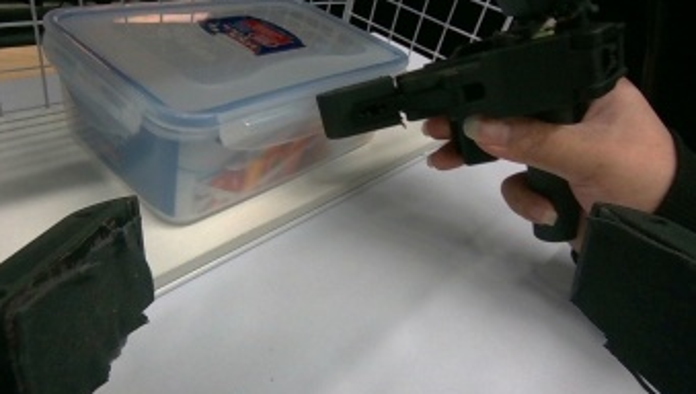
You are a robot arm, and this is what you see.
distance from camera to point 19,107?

Approximately 26cm

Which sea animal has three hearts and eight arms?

An octopus

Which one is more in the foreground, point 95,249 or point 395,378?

Point 95,249

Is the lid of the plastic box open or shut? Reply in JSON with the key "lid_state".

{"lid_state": "shut"}

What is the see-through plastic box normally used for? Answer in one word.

Storage

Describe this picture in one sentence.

A hand holds a black handheld device near a clear plastic box with a blue-rimmed lid, which sits by a white wire rack, with two dark gripper jaws at the bottom corners.

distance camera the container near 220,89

Approximately 21cm

